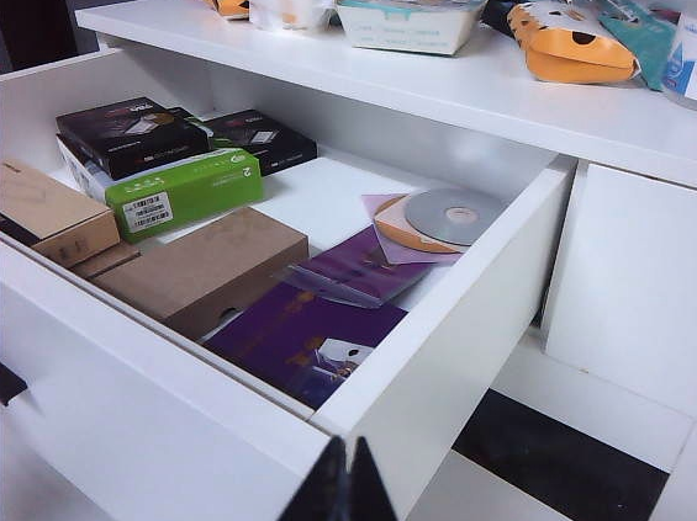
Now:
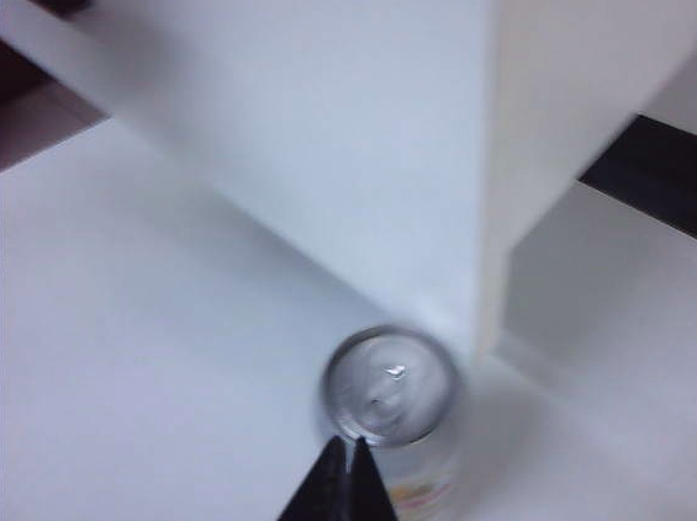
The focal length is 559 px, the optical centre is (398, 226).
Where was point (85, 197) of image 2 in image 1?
out of view
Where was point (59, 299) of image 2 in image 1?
out of view
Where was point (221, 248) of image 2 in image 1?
out of view
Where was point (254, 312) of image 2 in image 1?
out of view
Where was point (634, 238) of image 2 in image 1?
[481, 497]
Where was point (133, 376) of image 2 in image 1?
out of view
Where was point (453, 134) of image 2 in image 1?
out of view
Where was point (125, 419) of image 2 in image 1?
out of view
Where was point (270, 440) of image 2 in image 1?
out of view
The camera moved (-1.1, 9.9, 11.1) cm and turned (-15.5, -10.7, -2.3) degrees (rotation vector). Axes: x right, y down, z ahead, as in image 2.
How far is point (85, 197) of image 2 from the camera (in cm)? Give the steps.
In image 1: out of view, so can't triangulate
Depth by eye: about 47.6 cm
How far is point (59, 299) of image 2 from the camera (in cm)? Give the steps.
In image 1: out of view, so can't triangulate
Depth by eye: about 40.4 cm
